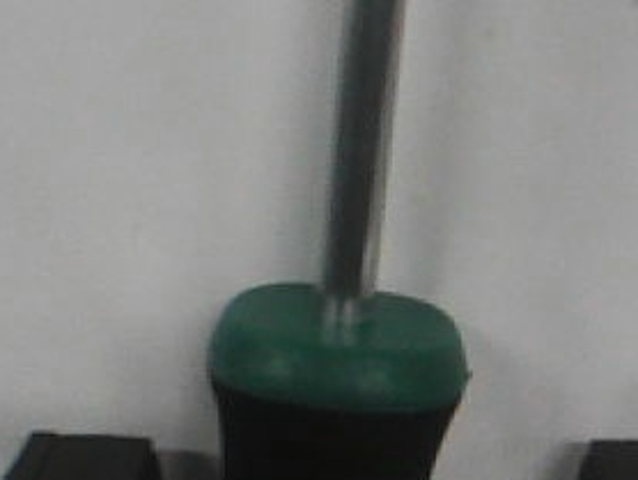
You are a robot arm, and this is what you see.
Operator: Let me know the depth of the point at 473,366.
(A) 118 millimeters
(B) 54 millimeters
(C) 25 millimeters
Robot: A
Operator: Guess how far the point at 60,453 is from the lens.
(A) 71 millimeters
(B) 48 millimeters
(C) 105 millimeters
(D) 33 millimeters
Robot: C
Operator: Camera distance of the point at 384,58?
(A) 34 millimeters
(B) 49 millimeters
(C) 106 millimeters
(D) 72 millimeters
Robot: C
Operator: What is the distance between the camera and the point at 99,102?
(A) 492 millimeters
(B) 112 millimeters
(C) 53 millimeters
(D) 234 millimeters
Robot: B
Operator: What is the distance between the point at 473,366 and the point at 299,132, measured point to point?
(A) 63 millimeters
(B) 31 millimeters
Robot: B
Operator: Could you estimate how far the point at 102,200 is from the camera?
(A) 114 millimeters
(B) 71 millimeters
(C) 181 millimeters
Robot: A
